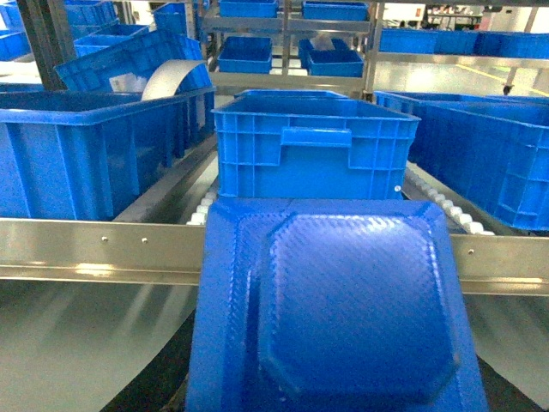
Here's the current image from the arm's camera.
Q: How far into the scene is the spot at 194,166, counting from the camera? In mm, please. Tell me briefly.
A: Approximately 804mm.
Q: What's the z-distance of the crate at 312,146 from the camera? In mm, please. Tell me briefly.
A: That's 526mm.
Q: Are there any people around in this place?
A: No, nobody in view
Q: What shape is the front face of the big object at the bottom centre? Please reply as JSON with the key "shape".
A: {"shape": "rounded square"}
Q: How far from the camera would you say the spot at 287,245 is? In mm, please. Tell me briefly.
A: 68mm, roughly.
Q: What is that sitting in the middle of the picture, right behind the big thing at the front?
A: It's a blue plastic crate.
